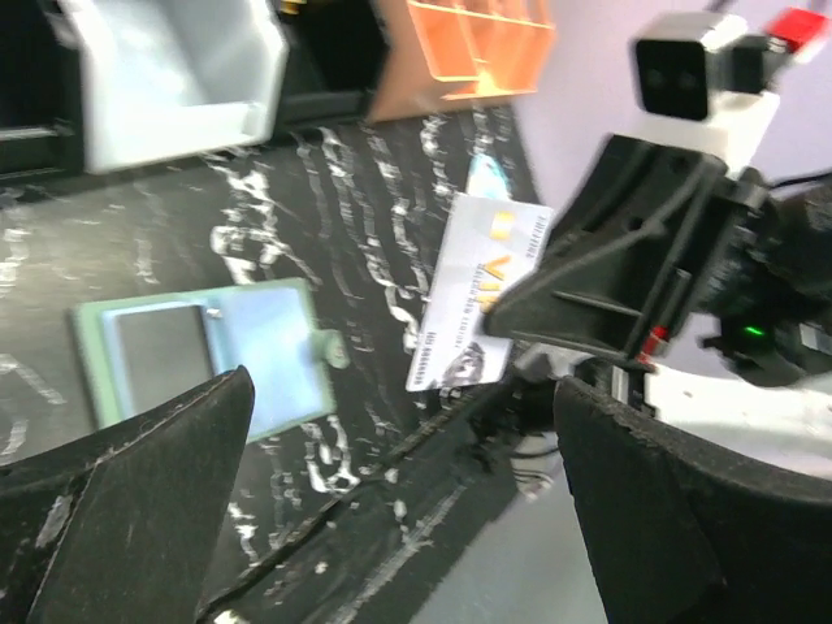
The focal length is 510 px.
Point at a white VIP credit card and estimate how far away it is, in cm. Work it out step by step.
Position in the image: (495, 237)
Opposite edges: (458, 387), (506, 200)
Size in the image = √((506 − 458)² + (387 − 200)²) = 193 px
Actual size ≈ 8.3 cm
Distance = focal length × actual size ÷ size in the image = 510 × 8.3 ÷ 193 = 21.9 cm
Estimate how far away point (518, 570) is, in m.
0.56
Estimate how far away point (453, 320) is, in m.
0.21
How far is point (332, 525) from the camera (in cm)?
37.9
